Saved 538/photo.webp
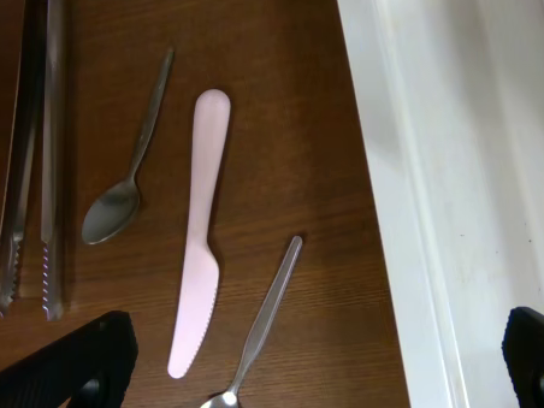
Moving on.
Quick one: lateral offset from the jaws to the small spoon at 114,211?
left by 0.135 m
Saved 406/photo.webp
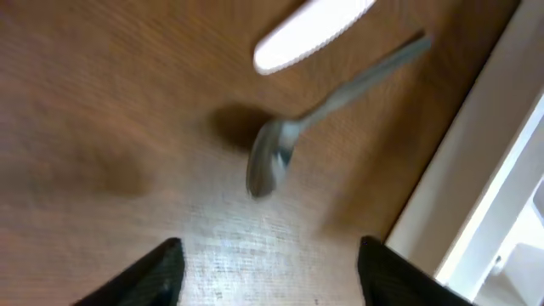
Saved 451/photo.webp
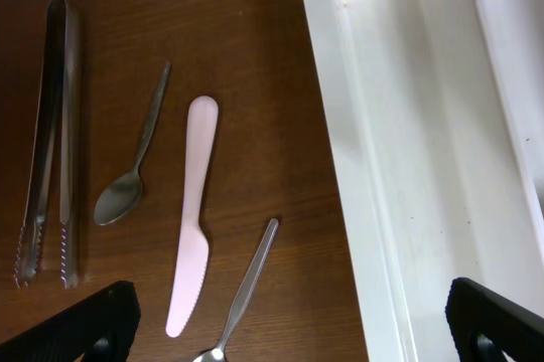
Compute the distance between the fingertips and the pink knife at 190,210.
0.165 m
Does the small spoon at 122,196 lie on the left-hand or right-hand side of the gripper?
left
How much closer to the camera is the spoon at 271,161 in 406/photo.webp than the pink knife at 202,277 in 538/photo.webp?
0.127 m
